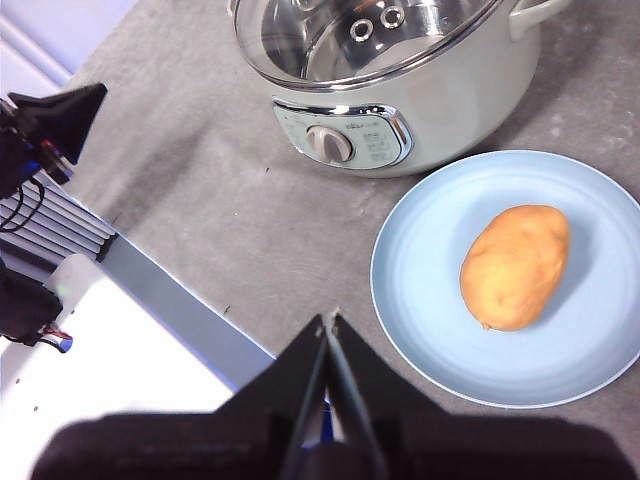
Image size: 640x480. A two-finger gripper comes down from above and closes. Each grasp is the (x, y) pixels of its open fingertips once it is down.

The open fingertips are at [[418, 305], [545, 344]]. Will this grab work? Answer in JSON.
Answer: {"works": false, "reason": "slips"}

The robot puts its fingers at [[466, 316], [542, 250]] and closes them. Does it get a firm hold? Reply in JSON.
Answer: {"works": false, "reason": "finger_hits_object"}

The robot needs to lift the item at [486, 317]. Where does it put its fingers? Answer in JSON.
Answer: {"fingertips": [[467, 241], [570, 302]]}

